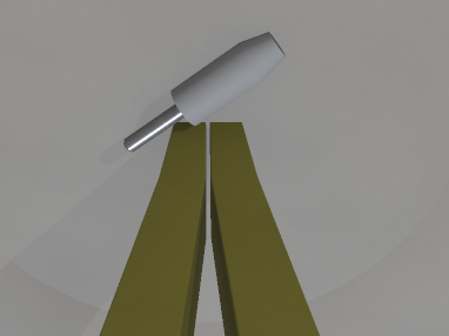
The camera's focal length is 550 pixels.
* **remaining stroke from fingertips to the point at (409, 28):** 0.5 centimeters
* **gripper-frame vertical shift to the plug at pixel (214, 86):** 2.2 centimeters up
* **vertical aim offset for the point at (409, 28), gripper frame:** 3.2 centimeters up
* **the point at (409, 28) left-right relation to gripper:** right
* **lateral correction for the point at (396, 69):** right
